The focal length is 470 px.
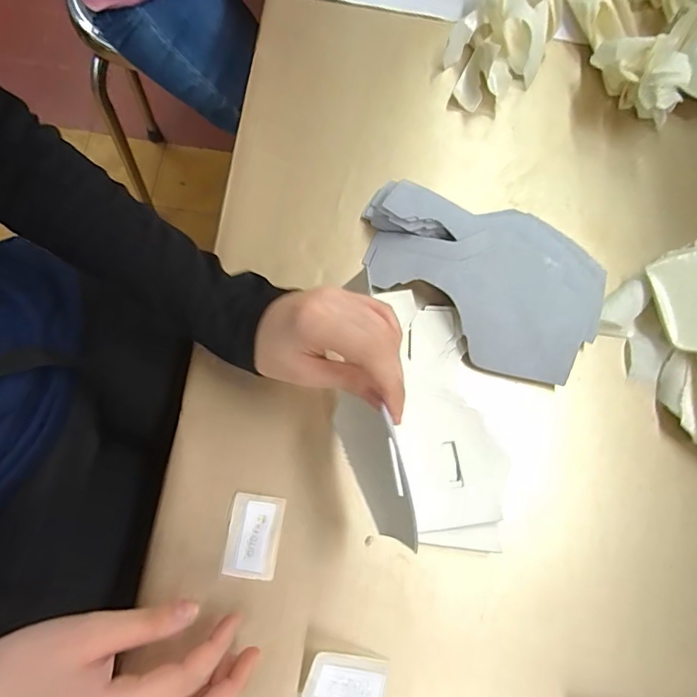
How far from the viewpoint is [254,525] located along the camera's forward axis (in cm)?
33.4

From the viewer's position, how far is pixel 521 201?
43.6 centimetres

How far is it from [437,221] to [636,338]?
200 mm

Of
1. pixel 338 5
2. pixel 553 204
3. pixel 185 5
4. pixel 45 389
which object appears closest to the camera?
pixel 45 389

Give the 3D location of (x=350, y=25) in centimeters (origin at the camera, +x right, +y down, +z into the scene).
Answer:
(0.3, -33.5, 48.2)

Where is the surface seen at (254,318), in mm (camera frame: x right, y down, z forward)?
(-61, -19, 301)

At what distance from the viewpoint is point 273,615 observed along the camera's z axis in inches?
12.76

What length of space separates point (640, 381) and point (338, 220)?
293mm

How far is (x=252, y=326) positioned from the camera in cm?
30.0

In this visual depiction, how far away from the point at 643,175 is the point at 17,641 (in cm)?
59.4

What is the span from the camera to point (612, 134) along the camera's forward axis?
45.7 centimetres

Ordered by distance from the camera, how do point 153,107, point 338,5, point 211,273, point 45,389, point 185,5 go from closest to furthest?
point 211,273 < point 45,389 < point 338,5 < point 185,5 < point 153,107

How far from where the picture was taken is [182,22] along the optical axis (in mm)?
607

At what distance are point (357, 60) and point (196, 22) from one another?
285mm

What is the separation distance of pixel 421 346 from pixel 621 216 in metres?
0.234

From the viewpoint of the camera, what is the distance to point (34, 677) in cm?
23.7

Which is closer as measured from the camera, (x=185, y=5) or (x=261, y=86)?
(x=261, y=86)

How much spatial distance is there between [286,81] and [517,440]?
39.4cm

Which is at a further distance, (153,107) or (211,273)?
(153,107)

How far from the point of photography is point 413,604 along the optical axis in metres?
0.331

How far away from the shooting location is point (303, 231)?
413 millimetres

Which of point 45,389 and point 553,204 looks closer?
point 45,389

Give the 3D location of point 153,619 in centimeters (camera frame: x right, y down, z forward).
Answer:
(-11.1, 15.4, 26.5)
